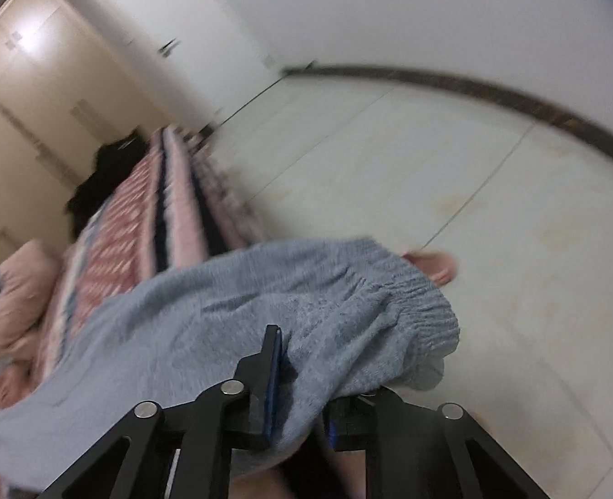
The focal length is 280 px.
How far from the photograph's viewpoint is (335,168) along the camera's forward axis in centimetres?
109.6

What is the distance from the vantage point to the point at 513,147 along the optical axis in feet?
2.354

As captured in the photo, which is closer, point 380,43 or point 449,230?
point 449,230

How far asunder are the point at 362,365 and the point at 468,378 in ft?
1.828

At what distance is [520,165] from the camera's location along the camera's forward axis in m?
0.669

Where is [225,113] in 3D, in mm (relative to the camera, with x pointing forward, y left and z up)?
(2438, 776, 1345)

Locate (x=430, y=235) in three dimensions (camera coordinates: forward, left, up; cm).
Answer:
(71.7, -34.0, 4.0)

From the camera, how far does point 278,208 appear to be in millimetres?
1121

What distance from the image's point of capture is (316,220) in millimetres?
971

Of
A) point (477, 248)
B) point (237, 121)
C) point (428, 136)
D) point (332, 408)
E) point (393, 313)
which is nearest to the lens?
point (332, 408)

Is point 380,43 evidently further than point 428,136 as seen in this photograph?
Yes

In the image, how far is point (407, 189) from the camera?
0.850 metres

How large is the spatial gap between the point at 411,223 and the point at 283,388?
2.506 feet

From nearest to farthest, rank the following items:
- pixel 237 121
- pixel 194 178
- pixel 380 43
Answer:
pixel 194 178, pixel 380 43, pixel 237 121

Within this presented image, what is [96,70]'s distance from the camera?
123.0 centimetres

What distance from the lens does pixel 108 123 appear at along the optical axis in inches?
58.80

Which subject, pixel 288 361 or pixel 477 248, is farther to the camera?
pixel 477 248

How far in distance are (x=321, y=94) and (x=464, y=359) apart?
1755 millimetres

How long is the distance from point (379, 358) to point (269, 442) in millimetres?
44

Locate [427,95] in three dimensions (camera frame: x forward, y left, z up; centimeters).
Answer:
(112.8, -59.4, 75.7)

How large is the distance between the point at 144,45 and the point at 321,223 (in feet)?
7.807

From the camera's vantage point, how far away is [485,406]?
0.419 meters

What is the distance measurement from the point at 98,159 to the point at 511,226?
138.0 cm
